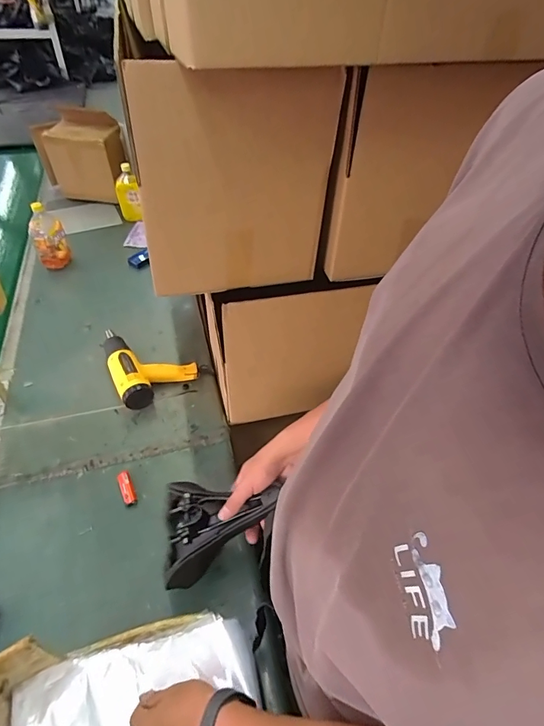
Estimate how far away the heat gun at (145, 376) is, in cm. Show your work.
Edge pixels: (103, 343), (196, 379)
Physical size ≈ 25.4 cm
Size in pixels = √((196 - 103)² + (379 - 343)²) = 100 px
Focal length ≈ 410 px
Depth = focal length · physical size / size in pixels = 410 · 25.4 / 100 = 104.1 cm
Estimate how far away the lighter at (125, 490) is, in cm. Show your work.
Edge pixels: (121, 471), (132, 505)
Physical size ≈ 7.3 cm
Size in pixels = √((132 - 121)² + (505 - 471)²) = 36 px
Depth = focal length · physical size / size in pixels = 410 · 7.3 / 36 = 83.1 cm
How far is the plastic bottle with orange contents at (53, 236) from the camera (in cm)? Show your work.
Edge pixels: (35, 201), (61, 269)
Physical size ≈ 23.1 cm
Size in pixels = √((61 - 35)² + (269 - 201)²) = 73 px
Depth = focal length · physical size / size in pixels = 410 · 23.1 / 73 = 129.7 cm
